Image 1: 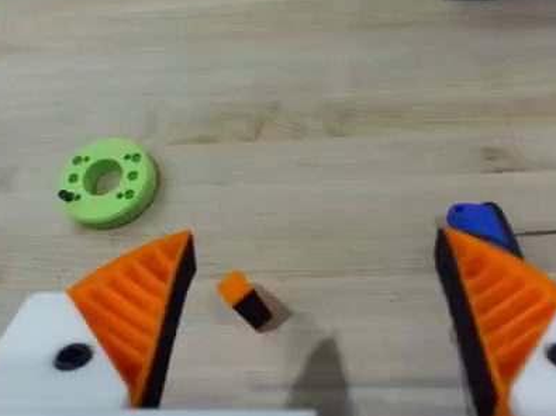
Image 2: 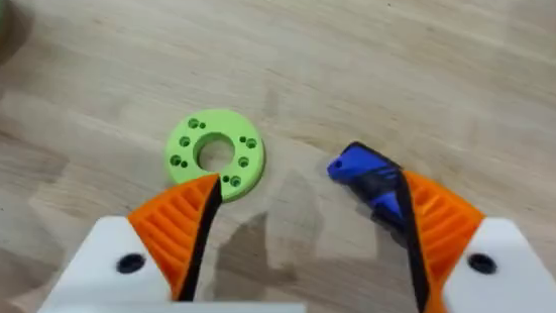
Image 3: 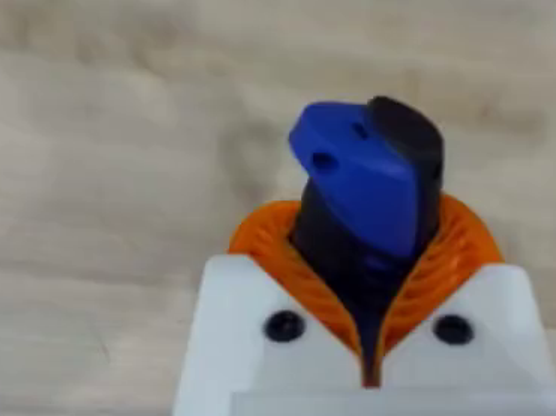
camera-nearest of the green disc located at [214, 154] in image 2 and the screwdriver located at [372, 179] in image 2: screwdriver
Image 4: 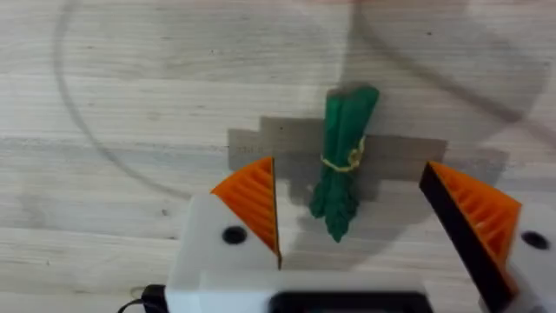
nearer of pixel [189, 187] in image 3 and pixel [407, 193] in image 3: pixel [407, 193] in image 3
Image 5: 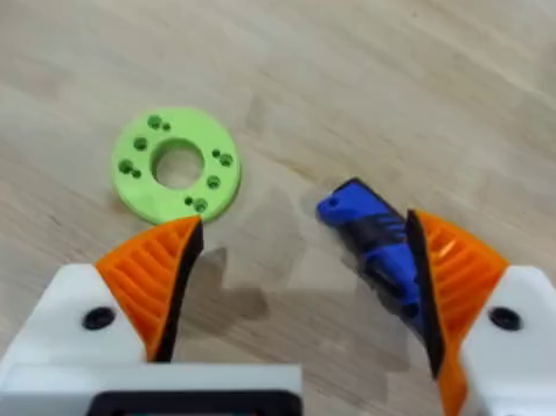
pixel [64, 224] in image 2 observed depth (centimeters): 34.0
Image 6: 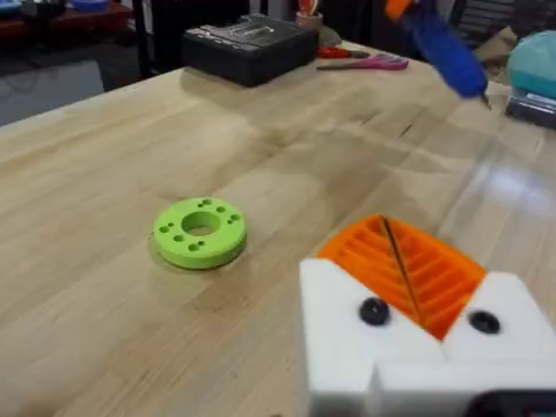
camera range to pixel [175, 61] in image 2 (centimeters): 39.2
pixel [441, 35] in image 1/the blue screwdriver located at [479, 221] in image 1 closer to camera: blue screwdriver located at [479, 221] in image 1
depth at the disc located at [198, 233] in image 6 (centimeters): 42.3
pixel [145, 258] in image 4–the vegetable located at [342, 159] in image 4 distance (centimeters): 20.4
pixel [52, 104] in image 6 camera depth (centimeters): 145.0
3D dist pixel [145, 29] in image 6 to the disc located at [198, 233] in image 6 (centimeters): 260.6
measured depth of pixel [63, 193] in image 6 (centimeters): 46.4
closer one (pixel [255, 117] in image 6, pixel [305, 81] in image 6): pixel [255, 117] in image 6
